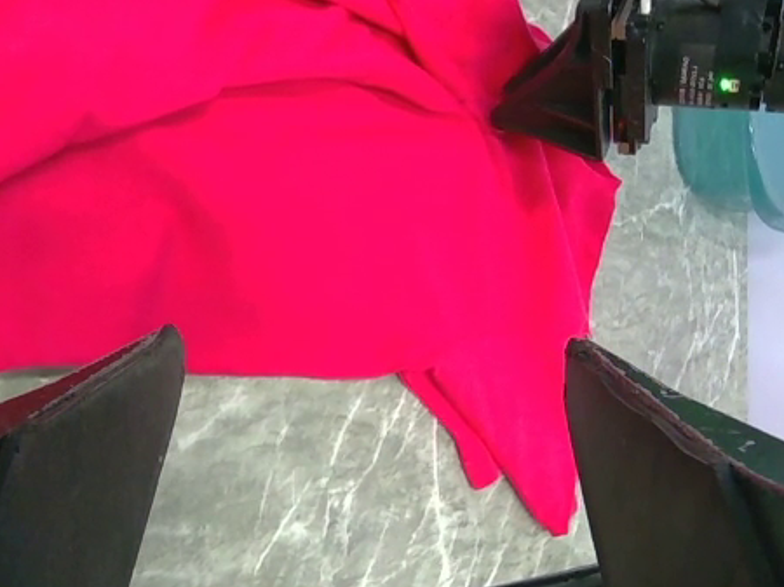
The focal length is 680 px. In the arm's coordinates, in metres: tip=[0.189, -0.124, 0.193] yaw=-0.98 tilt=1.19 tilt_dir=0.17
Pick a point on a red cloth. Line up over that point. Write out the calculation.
Red cloth: pixel (182, 86)
Where the gripper would land: (73, 349)
Offset right in the picture ≈ 0.031 m
Offset up in the picture ≈ 0.115 m
Picture right, in the arm's axes = (cos(yaw), sin(yaw)) = (cos(-0.98), sin(-0.98)) = (0.557, -0.830)
Picture up, in the arm's axes = (-sin(yaw), cos(yaw)) = (0.830, 0.557)
Move = offset right × picture right + offset up × picture up = 0.031 × (0.557, -0.830) + 0.115 × (0.830, 0.557) = (0.113, 0.038) m
Goal = tip + move = (0.189, -0.124) + (0.113, 0.038) = (0.302, -0.086) m
Length of the move = √(0.113² + 0.038²) = 0.119 m
Already lined up (within 0.02 m)? 0.119 ≥ 0.02, so no
